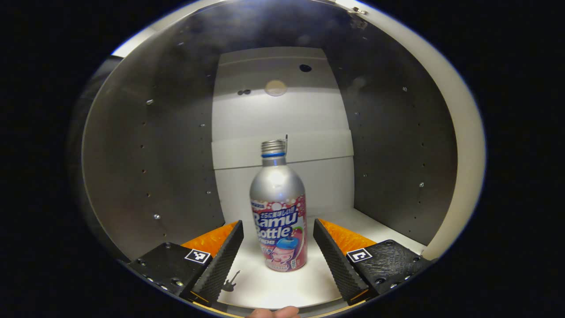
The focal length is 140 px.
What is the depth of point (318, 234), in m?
0.123
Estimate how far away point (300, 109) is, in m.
0.326
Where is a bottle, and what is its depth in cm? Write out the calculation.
Location: (277, 194)
Edge pixels: (251, 207), (305, 204)
Apparent size = √((305 − 251)² + (207 − 204)²) = 54 px
True size ≈ 5.7 cm
Distance from the camera = focal length × true size / apparent size = 140 × 5.7 / 54 = 14.8 cm
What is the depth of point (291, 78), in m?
0.331
